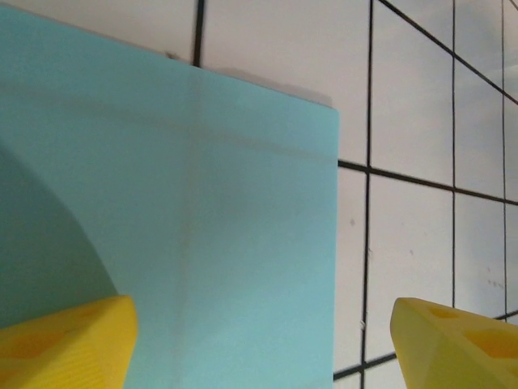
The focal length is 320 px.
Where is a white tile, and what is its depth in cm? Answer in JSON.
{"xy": [413, 134], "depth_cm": 19.5}
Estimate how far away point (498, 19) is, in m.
0.289
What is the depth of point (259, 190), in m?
0.126
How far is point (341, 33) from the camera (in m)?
0.159
